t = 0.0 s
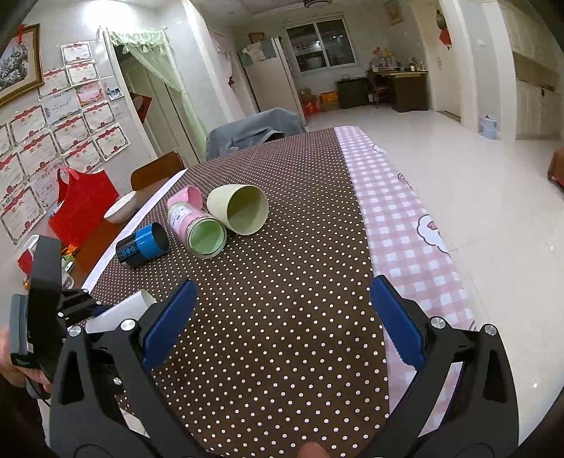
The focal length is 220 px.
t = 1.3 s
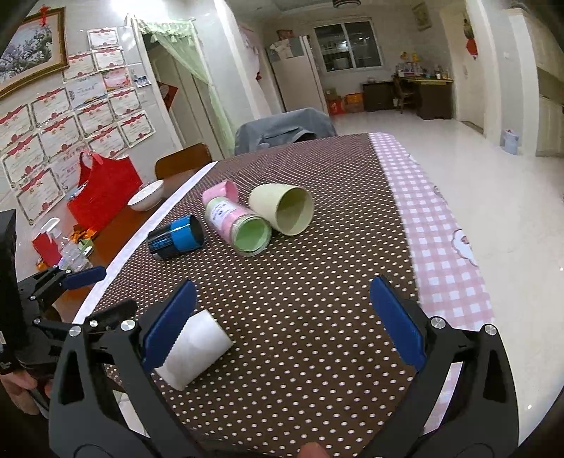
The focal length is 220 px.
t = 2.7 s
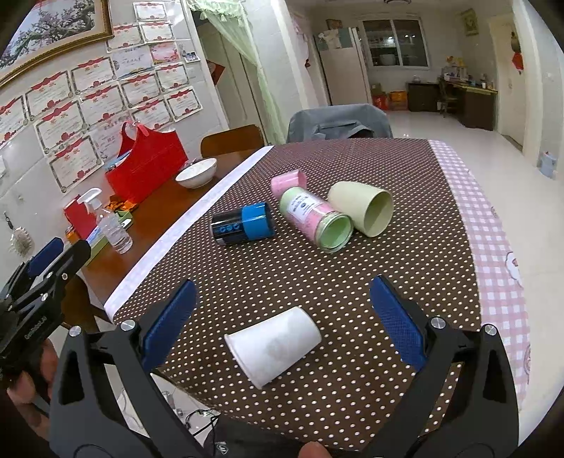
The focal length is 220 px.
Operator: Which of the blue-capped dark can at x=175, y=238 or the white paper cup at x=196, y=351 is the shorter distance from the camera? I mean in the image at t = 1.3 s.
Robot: The white paper cup.
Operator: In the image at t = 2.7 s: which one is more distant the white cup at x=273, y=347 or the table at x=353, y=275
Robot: The table.
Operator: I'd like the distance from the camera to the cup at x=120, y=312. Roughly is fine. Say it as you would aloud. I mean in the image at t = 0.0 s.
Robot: One hundred sixty millimetres.
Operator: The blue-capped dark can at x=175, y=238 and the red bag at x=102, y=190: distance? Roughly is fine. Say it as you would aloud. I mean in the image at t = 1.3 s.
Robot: Seven hundred seventy-nine millimetres.
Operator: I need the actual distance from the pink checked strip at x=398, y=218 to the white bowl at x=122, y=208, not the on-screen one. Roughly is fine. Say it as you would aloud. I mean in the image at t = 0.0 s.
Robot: Eight hundred seven millimetres.
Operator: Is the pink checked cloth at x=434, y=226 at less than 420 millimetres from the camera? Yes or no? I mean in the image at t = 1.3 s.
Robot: Yes.
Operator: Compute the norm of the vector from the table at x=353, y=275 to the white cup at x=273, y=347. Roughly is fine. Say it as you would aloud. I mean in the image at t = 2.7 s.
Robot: One hundred sixty millimetres.
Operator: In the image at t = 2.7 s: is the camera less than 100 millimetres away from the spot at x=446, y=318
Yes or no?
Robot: No.
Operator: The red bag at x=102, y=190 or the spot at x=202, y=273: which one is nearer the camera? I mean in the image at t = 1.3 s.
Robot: The spot at x=202, y=273.
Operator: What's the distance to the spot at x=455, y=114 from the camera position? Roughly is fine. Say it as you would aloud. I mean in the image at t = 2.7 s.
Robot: Two thousand eight hundred seventy millimetres.
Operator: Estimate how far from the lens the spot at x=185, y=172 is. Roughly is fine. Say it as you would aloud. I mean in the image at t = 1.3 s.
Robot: Nine hundred thirty-six millimetres.
